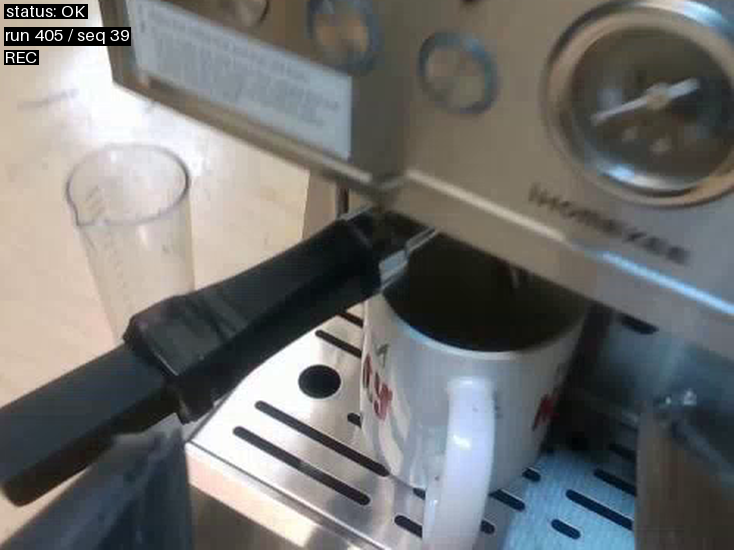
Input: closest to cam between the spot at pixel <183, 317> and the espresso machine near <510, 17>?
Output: espresso machine near <510, 17>
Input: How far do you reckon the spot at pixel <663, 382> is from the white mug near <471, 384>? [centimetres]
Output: 11
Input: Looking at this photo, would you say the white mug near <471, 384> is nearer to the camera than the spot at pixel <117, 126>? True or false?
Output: True
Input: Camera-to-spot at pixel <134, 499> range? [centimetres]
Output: 10
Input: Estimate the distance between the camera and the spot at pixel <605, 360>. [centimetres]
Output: 40
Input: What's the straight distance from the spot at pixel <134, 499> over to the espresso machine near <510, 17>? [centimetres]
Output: 13
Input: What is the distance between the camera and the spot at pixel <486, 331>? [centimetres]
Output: 33
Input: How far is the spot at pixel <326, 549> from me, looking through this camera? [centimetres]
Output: 37
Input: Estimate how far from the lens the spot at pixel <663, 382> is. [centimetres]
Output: 39
